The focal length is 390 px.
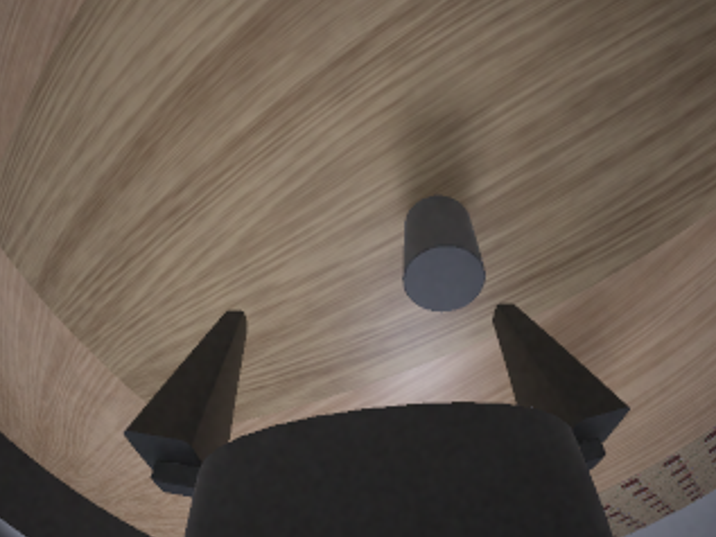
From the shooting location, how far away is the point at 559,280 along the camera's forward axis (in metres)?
0.228

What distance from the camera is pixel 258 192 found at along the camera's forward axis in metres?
0.218

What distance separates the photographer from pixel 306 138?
0.645ft

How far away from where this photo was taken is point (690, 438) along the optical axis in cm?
34.2

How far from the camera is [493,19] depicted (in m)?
0.150

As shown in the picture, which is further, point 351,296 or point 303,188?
point 351,296

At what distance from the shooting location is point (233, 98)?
187 millimetres

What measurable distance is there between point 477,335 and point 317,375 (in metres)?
0.129

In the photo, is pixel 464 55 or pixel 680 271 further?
pixel 680 271

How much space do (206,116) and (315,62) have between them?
0.070m

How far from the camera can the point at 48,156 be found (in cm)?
22.0

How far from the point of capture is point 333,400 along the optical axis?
325 millimetres

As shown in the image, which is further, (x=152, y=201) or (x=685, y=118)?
(x=152, y=201)

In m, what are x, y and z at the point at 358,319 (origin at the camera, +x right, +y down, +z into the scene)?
(0.000, 0.035, 0.263)

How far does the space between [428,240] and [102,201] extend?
0.229 m

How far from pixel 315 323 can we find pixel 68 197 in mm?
216

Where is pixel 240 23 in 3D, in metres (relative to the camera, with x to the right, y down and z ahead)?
(-0.060, -0.124, 0.163)

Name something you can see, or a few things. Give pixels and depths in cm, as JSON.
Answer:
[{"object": "cylinder", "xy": [441, 256], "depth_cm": 16.5}]
